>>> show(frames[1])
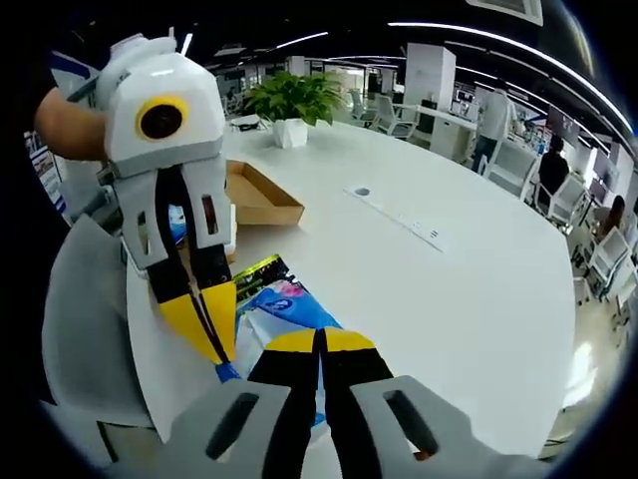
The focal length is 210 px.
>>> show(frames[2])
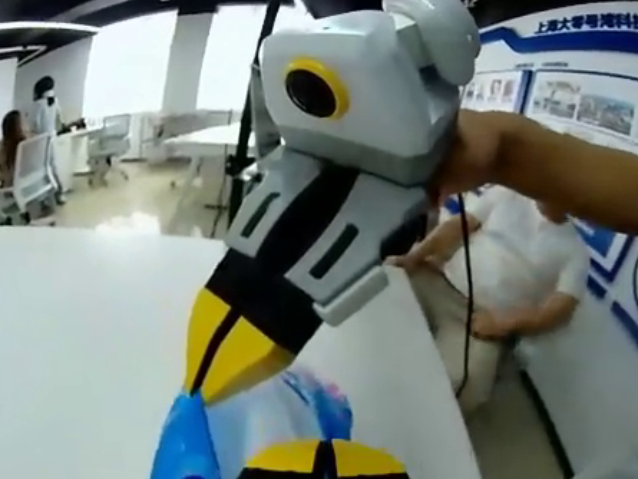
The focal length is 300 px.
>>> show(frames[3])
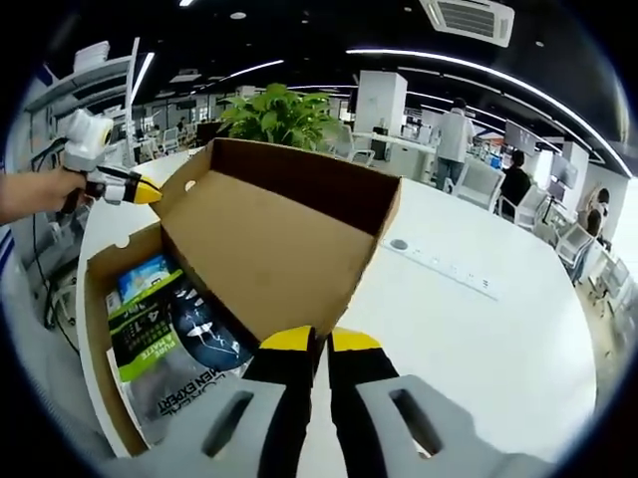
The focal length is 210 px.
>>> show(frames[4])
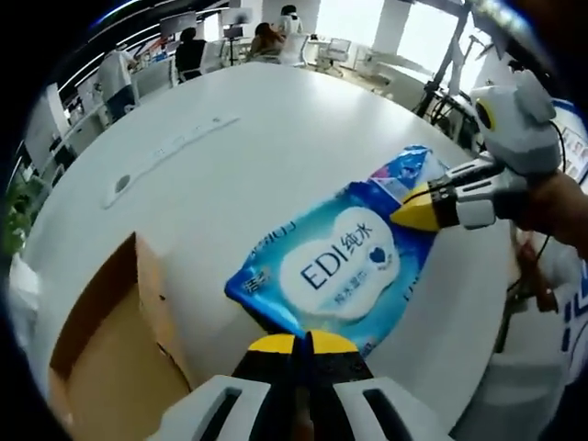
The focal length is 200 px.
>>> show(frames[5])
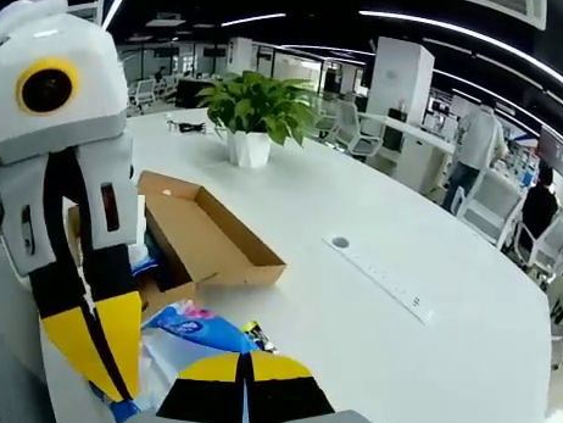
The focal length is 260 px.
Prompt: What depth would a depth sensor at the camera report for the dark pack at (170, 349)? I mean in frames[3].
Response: 12.1 cm

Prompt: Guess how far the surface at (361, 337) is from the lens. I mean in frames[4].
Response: 12.3 cm

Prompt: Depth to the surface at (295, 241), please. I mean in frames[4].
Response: 14.7 cm

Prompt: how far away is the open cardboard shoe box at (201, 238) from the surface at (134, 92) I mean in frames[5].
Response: 606.4 cm

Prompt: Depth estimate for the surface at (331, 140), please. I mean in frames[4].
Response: 27.9 cm

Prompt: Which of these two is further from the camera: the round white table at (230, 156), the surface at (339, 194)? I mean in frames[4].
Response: The round white table at (230, 156)

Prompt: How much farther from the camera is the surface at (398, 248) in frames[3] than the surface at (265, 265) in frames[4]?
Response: 27.9 cm

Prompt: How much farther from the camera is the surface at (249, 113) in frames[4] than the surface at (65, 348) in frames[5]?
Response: 24.4 cm

